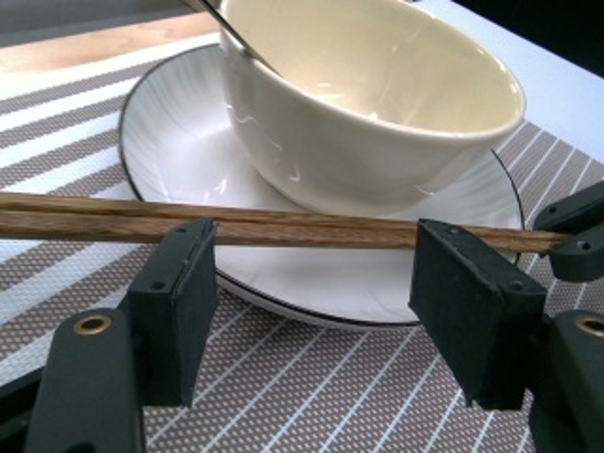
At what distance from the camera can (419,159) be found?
0.432 ft

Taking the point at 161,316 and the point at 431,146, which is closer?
the point at 161,316

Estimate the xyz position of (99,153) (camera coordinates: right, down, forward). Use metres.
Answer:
(-0.094, -0.034, 0.183)

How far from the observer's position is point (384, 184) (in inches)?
5.69

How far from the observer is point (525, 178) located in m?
0.27

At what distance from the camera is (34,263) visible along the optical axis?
14.1cm

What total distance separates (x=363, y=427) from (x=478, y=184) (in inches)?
5.16

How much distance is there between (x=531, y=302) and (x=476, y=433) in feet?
0.34

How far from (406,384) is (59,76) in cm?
22.7

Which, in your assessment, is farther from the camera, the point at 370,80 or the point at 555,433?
the point at 370,80

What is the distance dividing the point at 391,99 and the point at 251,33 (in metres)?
0.08

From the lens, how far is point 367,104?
0.22 meters

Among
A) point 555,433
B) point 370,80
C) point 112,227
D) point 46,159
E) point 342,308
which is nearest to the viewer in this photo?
point 555,433

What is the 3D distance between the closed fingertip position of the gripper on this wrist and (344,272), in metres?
0.06

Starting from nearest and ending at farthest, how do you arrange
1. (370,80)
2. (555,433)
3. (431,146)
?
(555,433) < (431,146) < (370,80)

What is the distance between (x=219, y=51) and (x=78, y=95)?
7.7 centimetres

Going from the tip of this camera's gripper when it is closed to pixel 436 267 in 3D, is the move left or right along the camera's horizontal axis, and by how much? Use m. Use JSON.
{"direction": "right", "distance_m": 0.025}

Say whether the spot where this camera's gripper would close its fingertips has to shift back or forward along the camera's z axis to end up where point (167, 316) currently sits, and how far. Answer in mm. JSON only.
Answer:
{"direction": "back", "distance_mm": 48}

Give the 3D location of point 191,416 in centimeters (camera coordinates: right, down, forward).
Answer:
(-3.4, 5.8, 12.4)

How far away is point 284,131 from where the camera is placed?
136 millimetres

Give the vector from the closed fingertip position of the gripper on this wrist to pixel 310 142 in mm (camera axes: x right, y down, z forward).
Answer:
(0, -35, 20)

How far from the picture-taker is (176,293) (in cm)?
6.6

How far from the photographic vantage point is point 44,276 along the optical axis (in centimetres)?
13.9

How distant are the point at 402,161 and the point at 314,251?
56 mm

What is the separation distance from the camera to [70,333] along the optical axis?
61 mm

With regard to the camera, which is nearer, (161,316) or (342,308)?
(161,316)

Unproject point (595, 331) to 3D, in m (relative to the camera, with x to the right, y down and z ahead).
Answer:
(0.045, 0.016, 0.064)
